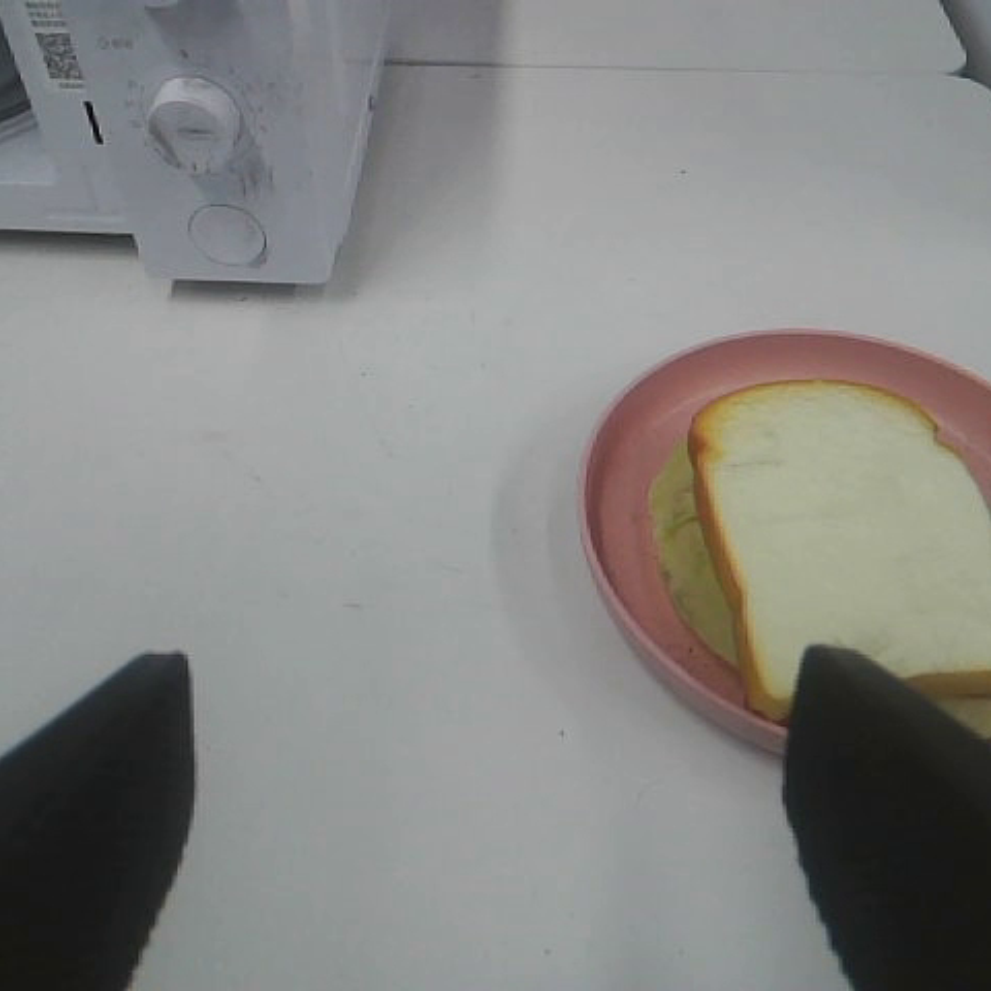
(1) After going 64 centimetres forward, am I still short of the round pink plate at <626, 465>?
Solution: No
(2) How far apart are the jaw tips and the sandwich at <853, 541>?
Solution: 284 millimetres
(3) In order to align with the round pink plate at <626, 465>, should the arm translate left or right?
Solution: Right
